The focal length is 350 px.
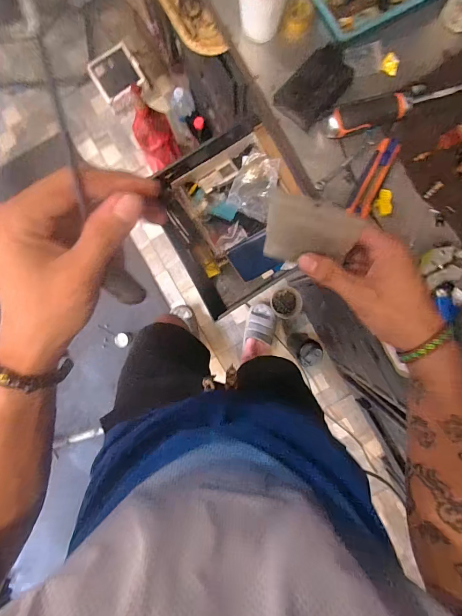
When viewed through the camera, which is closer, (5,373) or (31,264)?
(31,264)

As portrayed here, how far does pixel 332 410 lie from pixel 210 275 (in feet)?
3.10

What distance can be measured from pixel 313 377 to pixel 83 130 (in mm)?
1382

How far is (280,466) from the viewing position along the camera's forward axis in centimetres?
35.4

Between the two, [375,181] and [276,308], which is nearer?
[375,181]

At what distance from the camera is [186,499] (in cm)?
29.0

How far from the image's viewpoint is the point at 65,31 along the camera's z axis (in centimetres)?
134.8

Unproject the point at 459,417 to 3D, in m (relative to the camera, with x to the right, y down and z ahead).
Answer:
(0.185, 0.088, 0.283)

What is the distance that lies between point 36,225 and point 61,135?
156.8cm

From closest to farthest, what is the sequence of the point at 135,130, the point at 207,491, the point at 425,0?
the point at 207,491 < the point at 425,0 < the point at 135,130

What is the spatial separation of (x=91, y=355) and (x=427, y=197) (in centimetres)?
130.1

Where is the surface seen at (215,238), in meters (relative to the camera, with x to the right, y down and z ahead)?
(-0.033, -0.150, 0.756)

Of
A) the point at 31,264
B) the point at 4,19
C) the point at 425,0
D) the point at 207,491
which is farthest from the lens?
the point at 4,19

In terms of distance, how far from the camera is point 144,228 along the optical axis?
1441 millimetres

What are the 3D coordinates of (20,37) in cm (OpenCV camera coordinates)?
(-83.9, -107.8, 139.1)

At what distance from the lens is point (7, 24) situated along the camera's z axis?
1.36 m

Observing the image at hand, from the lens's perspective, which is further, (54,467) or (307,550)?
(54,467)

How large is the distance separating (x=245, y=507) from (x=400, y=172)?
49.2cm

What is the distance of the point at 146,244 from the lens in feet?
4.74

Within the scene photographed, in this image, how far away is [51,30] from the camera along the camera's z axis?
1333 millimetres

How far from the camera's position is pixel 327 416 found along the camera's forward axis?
1441 millimetres

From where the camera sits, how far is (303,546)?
251 millimetres

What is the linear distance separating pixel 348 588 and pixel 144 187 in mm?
284
